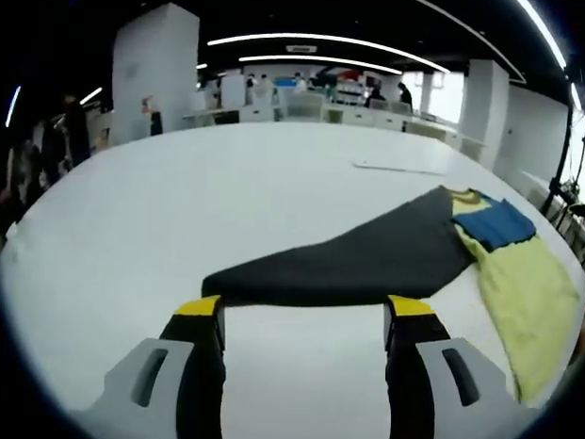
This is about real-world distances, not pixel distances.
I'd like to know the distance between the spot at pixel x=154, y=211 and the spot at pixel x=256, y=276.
That's roughly 9.0 in.
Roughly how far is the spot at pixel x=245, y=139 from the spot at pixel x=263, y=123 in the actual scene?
Around 12.1 in, point to point.
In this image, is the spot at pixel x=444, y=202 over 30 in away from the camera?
No.
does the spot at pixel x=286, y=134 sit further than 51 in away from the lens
No.
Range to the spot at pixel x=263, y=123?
Approximately 33.5 in.
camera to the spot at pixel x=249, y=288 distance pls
About 6.2 in.
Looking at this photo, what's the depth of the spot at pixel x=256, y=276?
That's 6.6 in.
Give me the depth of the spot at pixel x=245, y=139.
The spot at pixel x=245, y=139 sits about 23.8 in away.
